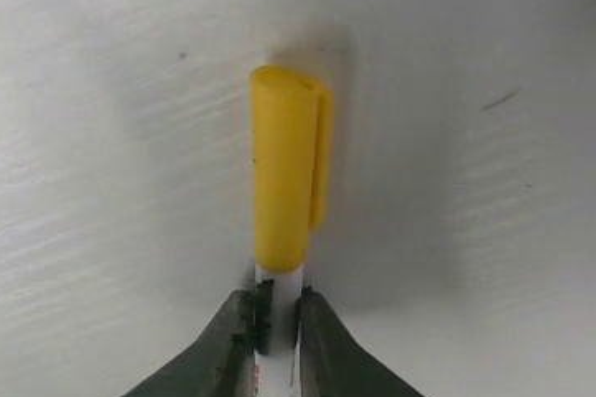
> Compare the thin white pen barrel located at (275, 353) with the yellow cap located at (290, 99): which one is closer to the camera?
A: the yellow cap
B: the thin white pen barrel
A
> the yellow cap located at (290, 99), width
14 mm.
> I'm wondering how far the thin white pen barrel located at (275, 353) is from the yellow cap located at (290, 99).
A: 171 mm
B: 65 mm
C: 106 mm
B
